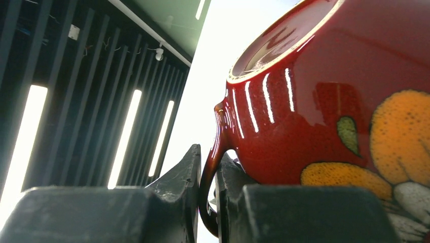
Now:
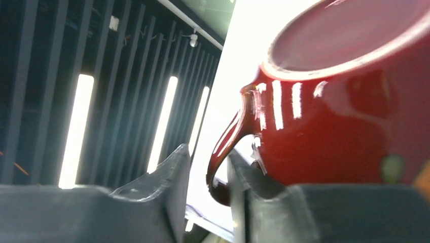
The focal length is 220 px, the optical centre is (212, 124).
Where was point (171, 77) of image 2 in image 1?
[135, 90]
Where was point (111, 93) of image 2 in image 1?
[68, 106]
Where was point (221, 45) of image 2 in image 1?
[187, 60]
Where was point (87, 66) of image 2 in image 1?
[40, 76]
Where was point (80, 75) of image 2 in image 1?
[31, 86]
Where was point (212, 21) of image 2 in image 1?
[178, 37]
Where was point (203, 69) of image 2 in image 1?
[168, 83]
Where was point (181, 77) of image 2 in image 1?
[146, 90]
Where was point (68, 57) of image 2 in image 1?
[17, 65]
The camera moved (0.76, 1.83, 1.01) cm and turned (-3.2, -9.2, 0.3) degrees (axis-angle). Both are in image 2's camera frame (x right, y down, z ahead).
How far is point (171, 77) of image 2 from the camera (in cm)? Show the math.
Match in image 1: (135, 90)
Lens distortion: small
Without the rotation = (135, 90) rotated by (3.2, 9.2, -0.3) degrees = (172, 79)
Parallax in y = 79 - 77 = 2 px, too small to triangulate
Estimated depth ≈ 228.8 cm
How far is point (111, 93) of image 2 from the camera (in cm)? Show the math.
Match in image 1: (68, 106)
Lens distortion: small
Without the rotation = (68, 106) rotated by (3.2, 9.2, -0.3) degrees = (113, 96)
Parallax in y = 96 - 93 = 3 px, too small to triangulate
Estimated depth ≈ 179.1 cm
